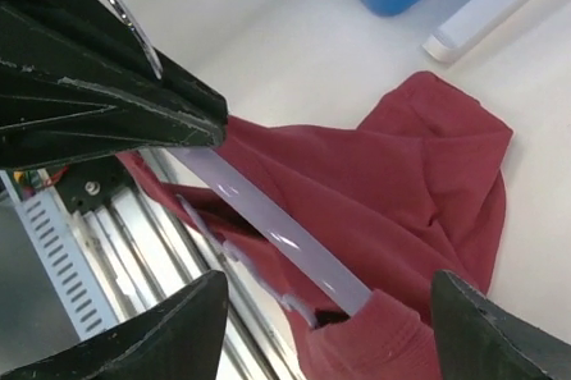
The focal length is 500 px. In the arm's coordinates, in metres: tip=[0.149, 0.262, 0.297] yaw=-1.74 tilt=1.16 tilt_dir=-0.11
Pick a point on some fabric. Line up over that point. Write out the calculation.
Fabric: pixel (401, 193)
Spot straight below the gripper: (340, 291)
Gap right in the image ≈ 0.023 m
Gap up in the image ≈ 0.106 m
Image right, in the arm's axes = (cos(yaw), sin(yaw)) = (cos(-1.74), sin(-1.74)) = (-0.168, -0.986)
Image up, in the arm's axes = (-sin(yaw), cos(yaw)) = (0.986, -0.168)
Move = gap right × image right + gap up × image up = 0.023 × (-0.168, -0.986) + 0.106 × (0.986, -0.168) = (0.101, -0.040) m
Goal = tip + move = (0.149, 0.262) + (0.101, -0.040) = (0.250, 0.222) m
Length of the move = √(0.101² + (-0.040)²) = 0.109 m
Lined up to begin with (within 0.02 m)? 0.109 ≥ 0.02, so no
